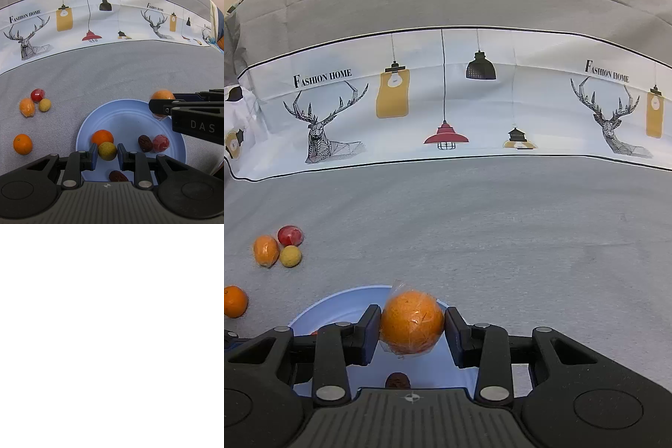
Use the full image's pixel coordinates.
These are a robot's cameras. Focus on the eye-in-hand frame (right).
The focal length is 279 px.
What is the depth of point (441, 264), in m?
0.31
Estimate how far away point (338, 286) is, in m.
0.30
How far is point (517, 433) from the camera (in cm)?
4.4
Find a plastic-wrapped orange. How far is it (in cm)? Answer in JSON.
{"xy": [412, 322], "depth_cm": 12.7}
